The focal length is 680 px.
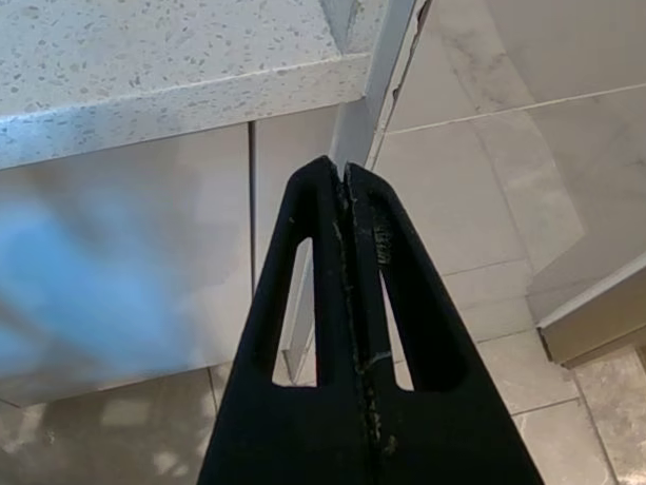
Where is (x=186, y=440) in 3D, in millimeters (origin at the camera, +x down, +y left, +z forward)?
(292, 203, 1006)

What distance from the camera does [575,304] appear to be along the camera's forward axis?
0.904 metres

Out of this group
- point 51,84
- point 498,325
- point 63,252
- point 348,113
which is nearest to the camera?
point 51,84

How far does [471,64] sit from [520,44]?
0.023m

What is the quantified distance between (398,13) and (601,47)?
4.64 inches

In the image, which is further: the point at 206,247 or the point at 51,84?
the point at 206,247

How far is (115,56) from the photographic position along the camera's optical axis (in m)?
0.290

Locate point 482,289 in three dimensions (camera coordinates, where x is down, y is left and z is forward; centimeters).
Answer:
(4.9, -16.9, 74.0)

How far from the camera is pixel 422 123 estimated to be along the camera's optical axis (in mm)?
359

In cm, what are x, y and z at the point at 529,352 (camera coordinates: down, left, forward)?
(15.6, -29.3, 99.2)

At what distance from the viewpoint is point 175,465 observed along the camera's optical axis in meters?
0.995

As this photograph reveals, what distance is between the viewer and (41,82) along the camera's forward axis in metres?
0.281

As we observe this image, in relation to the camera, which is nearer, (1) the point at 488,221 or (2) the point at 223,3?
(2) the point at 223,3

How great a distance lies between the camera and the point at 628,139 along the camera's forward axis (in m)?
0.456

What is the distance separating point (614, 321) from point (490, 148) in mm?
540

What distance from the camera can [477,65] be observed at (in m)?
0.319

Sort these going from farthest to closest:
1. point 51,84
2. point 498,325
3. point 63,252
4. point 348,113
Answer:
point 498,325
point 63,252
point 348,113
point 51,84

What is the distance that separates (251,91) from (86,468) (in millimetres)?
850

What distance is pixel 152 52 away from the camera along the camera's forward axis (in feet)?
0.960

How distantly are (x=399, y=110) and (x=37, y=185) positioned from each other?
21.0cm

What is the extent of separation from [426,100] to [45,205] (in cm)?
23.9

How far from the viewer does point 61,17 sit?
296 mm
